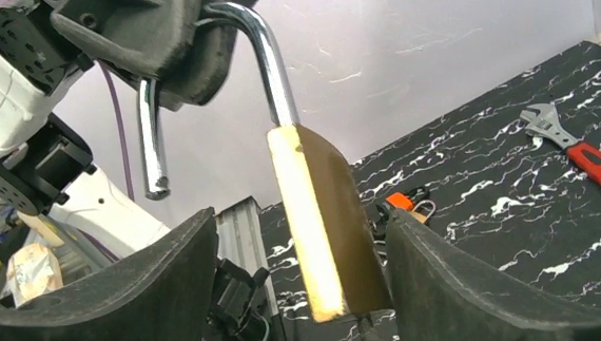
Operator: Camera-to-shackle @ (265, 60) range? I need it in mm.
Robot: 136 millimetres
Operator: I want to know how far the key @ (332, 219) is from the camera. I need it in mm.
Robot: 115 millimetres
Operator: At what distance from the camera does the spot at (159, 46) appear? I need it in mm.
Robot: 140 millimetres
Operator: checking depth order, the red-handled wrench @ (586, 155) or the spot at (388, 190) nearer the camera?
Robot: The red-handled wrench @ (586, 155)
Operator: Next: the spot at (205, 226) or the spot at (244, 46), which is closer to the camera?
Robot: The spot at (205, 226)
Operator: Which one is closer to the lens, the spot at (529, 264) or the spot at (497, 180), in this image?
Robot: The spot at (529, 264)
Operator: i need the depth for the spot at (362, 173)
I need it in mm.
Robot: 827 millimetres
